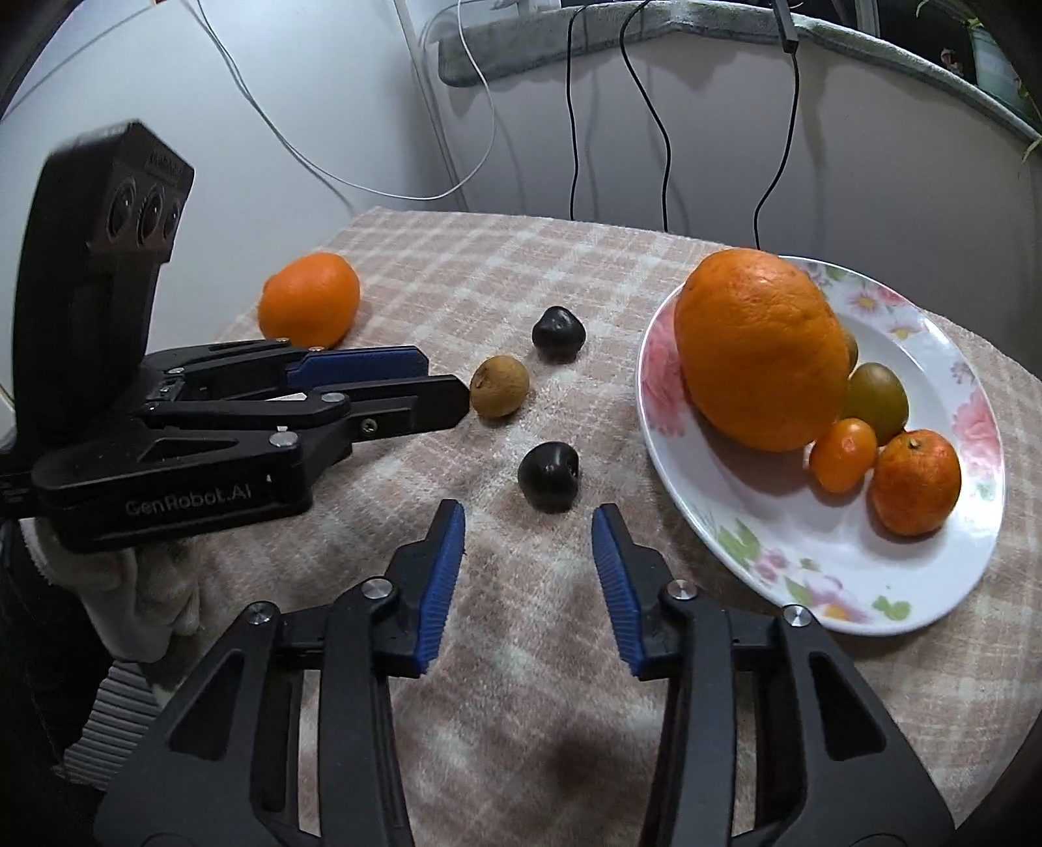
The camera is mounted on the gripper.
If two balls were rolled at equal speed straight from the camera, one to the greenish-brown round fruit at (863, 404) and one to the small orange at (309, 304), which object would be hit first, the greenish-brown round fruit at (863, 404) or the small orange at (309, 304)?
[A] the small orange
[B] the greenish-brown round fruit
B

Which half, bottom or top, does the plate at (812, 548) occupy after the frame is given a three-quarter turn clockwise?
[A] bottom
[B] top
B

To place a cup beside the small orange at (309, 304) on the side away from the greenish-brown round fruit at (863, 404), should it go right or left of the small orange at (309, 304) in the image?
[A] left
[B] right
A

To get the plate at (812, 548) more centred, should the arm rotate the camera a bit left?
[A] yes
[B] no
B

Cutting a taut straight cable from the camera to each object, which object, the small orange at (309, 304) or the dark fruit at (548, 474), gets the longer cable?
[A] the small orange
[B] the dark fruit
A

